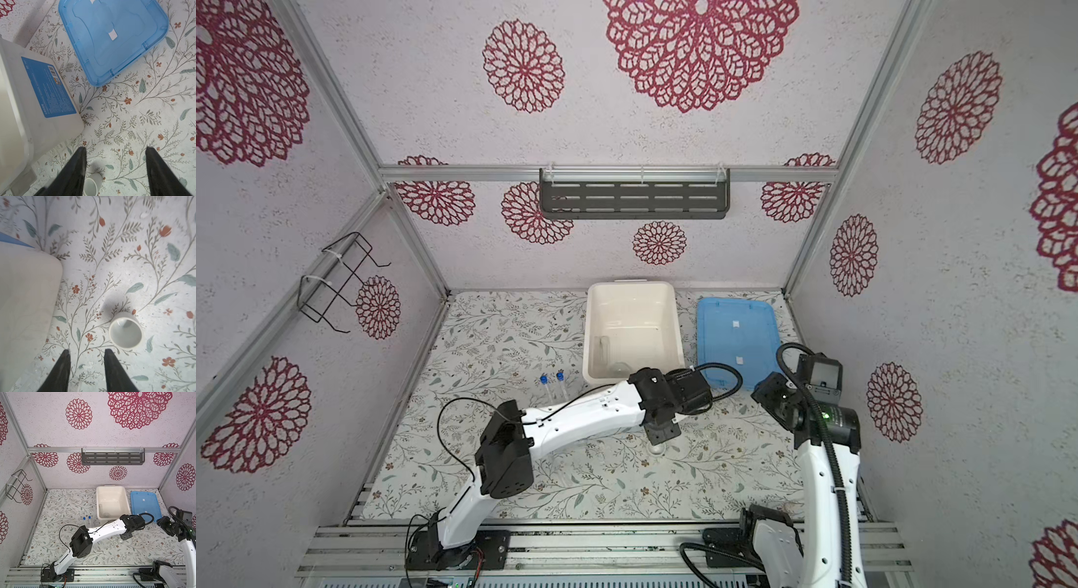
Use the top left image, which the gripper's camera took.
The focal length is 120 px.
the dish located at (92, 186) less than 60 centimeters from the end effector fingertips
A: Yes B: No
A
